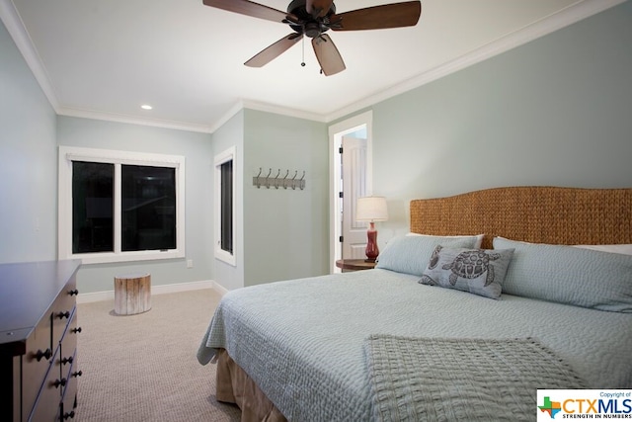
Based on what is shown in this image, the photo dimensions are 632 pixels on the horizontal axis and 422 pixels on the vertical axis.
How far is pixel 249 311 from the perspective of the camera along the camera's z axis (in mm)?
1632

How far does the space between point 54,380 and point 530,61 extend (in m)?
3.33

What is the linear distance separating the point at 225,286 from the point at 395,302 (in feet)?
10.6

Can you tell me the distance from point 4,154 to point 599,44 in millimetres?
4035

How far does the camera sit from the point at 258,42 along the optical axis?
2.46m

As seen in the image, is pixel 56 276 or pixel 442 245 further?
pixel 442 245

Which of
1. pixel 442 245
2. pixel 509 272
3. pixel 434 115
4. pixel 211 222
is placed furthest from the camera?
pixel 211 222

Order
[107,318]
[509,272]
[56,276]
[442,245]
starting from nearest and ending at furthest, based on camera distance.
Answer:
[56,276], [509,272], [442,245], [107,318]

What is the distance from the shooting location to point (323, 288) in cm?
198

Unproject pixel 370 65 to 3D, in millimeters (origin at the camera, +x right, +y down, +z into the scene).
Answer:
(507, -1343, 2887)

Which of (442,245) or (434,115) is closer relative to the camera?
(442,245)

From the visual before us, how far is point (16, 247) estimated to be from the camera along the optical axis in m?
2.41

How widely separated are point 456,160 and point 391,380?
236 cm

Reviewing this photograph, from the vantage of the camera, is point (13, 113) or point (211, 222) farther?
point (211, 222)

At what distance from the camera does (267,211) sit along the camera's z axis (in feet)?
12.8

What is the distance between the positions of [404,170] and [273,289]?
6.56ft

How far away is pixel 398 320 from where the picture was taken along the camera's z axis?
4.63 feet

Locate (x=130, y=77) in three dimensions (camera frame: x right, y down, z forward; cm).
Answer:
(-183, -132, 308)

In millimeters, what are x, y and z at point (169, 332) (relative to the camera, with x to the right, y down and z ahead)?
(-1457, 1207, 3102)

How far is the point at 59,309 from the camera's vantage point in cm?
133

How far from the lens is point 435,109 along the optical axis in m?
2.95

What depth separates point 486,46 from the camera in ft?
8.29

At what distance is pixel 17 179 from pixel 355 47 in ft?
9.51
